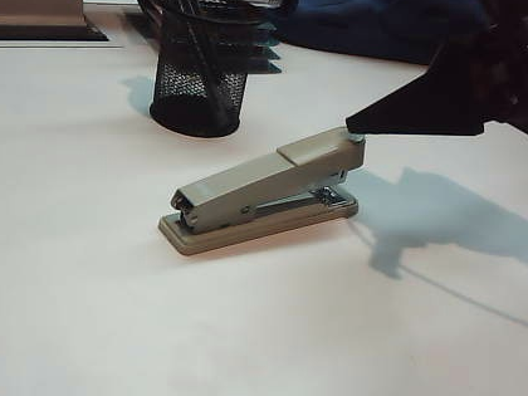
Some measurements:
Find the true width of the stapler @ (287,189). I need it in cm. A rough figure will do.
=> 5 centimeters.
